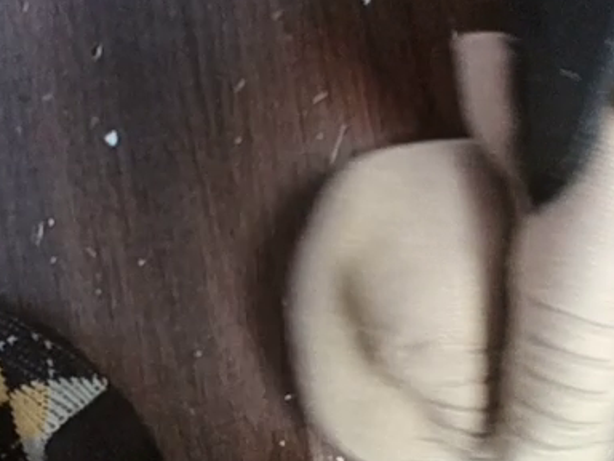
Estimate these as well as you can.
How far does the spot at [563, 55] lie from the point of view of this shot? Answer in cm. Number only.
7.0
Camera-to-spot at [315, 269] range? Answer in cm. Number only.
11.0
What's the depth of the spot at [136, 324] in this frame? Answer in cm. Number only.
11.5
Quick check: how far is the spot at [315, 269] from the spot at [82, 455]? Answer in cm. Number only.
6.4
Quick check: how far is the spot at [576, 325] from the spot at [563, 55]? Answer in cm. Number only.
4.6
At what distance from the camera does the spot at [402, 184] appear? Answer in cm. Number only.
11.0
